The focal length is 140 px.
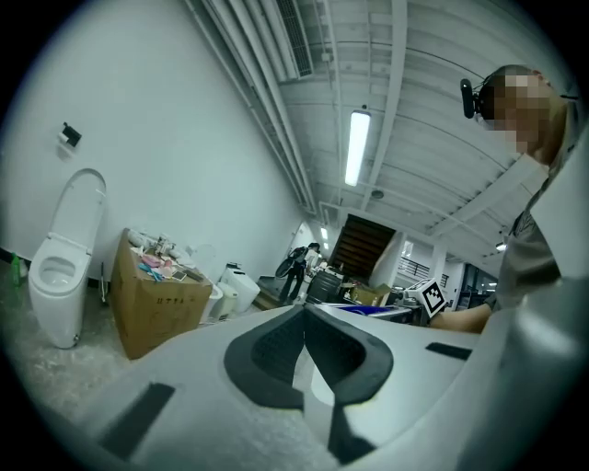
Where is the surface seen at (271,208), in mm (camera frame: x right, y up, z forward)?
(-527, 528, 2630)

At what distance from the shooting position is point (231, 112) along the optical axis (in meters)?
1.187

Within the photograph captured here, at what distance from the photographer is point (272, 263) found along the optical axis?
352.2 cm

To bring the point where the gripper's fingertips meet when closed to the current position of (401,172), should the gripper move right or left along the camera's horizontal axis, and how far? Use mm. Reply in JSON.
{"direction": "right", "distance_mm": 1502}

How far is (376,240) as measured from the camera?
3.390 metres

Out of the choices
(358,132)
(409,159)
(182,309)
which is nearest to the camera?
(182,309)

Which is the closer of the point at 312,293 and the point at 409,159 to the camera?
the point at 409,159

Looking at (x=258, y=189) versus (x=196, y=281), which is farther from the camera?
(x=258, y=189)

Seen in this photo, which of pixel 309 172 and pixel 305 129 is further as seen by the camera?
pixel 309 172

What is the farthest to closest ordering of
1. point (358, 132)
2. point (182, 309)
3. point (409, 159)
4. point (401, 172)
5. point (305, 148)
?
1. point (305, 148)
2. point (401, 172)
3. point (409, 159)
4. point (358, 132)
5. point (182, 309)

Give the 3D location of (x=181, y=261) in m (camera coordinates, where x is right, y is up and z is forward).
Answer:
(-0.986, -0.222, 0.966)

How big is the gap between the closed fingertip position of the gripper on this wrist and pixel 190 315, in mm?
1161

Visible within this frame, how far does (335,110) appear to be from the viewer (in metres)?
1.343

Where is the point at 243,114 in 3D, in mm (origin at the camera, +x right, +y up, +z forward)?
(-677, 1497, 1327)

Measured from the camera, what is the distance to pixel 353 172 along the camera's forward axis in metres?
1.741

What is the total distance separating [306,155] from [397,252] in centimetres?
277.3

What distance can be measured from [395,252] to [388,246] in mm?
549

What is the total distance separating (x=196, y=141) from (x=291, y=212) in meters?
2.554

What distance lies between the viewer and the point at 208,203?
4.785 ft

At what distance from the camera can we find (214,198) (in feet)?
4.959

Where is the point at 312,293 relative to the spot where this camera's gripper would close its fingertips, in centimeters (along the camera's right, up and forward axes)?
(28.7, -117.1, 266.9)

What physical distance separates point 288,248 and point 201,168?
310.3 cm

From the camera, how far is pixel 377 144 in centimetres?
149.4

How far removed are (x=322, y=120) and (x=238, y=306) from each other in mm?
2898

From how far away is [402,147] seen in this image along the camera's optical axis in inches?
51.98

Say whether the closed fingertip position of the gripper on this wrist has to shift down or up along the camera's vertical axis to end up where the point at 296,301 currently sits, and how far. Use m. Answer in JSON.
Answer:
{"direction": "down", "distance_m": 1.182}

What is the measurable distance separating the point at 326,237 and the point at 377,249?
1935mm
